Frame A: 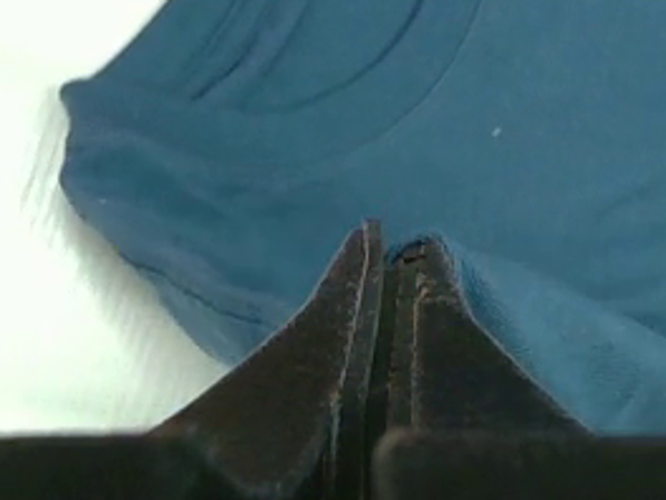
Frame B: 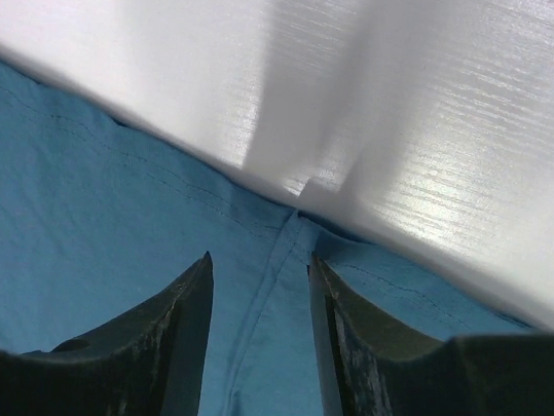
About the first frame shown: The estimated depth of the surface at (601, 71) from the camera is 33.4 cm.
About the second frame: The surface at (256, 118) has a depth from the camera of 14.3 cm.
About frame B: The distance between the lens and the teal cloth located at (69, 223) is 19.9 cm.
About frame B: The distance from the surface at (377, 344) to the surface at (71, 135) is 15.1 cm.
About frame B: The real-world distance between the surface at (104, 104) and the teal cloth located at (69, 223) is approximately 7.3 cm.
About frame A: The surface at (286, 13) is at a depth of 30.2 cm.
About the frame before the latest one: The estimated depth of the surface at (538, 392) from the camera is 8.7 cm.
